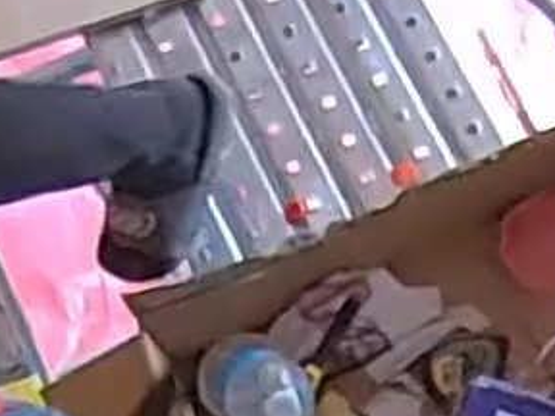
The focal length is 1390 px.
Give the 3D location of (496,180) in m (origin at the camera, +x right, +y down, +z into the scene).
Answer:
(0.227, -0.029, 1.434)

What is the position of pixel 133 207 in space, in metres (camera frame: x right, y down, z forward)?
(-0.157, -0.001, 1.557)

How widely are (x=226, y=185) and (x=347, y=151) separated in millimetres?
152

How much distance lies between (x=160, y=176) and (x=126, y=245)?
0.087 meters

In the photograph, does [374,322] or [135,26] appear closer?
[374,322]

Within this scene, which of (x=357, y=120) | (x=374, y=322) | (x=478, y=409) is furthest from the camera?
(x=357, y=120)

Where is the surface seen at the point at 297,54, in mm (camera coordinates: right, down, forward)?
(25, -185, 1695)

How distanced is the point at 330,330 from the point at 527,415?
0.459 metres

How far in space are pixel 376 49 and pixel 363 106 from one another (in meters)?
0.078

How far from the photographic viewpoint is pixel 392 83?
5.431 feet

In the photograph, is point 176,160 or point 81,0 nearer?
point 176,160

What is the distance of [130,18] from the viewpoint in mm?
1749

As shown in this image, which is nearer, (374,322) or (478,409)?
(478,409)

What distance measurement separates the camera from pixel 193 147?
61.15 inches

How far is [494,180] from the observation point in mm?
1434

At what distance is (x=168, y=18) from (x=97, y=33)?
0.295 ft

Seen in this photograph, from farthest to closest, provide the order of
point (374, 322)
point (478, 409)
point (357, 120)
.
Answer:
point (357, 120)
point (374, 322)
point (478, 409)

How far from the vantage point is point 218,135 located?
1.575 m

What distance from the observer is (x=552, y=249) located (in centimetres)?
148.2

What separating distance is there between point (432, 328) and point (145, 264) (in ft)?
1.085

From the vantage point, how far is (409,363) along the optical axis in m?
1.478

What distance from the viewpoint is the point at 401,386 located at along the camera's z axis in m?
1.474

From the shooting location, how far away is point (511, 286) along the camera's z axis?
4.938 feet
